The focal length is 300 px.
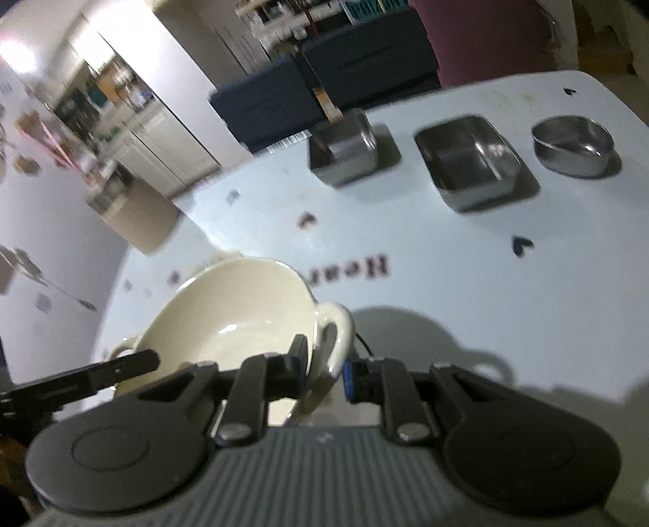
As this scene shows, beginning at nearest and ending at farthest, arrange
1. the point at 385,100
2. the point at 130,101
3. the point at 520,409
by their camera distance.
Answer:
the point at 520,409 → the point at 385,100 → the point at 130,101

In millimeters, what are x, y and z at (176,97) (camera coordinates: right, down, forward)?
(-1064, -1307, 1717)

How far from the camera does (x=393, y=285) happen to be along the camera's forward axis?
314 mm

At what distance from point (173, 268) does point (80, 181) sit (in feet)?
2.69

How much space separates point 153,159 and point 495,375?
110.78 inches

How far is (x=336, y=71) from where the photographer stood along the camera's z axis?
0.77m

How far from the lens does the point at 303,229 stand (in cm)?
42.2

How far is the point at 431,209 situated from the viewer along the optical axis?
0.34 meters

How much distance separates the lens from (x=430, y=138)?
0.35 metres

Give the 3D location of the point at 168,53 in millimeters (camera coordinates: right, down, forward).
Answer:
(-1042, -1510, 1411)

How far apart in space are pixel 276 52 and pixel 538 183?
1.96 metres

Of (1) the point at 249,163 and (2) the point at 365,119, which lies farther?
(1) the point at 249,163

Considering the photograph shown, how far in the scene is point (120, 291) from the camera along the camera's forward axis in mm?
641

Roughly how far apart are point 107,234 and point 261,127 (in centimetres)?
73.6

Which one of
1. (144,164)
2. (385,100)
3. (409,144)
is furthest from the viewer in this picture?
(144,164)

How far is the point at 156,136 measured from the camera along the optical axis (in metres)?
2.02

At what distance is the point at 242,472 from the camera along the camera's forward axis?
1.78 inches

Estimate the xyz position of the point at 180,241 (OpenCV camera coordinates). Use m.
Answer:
(-0.303, -0.081, 0.592)

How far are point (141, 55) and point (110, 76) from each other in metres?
0.63

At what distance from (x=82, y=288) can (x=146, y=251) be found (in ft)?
1.75

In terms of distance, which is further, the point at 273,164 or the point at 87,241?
the point at 87,241

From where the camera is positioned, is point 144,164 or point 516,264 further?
point 144,164

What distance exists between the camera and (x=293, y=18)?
1.35 metres
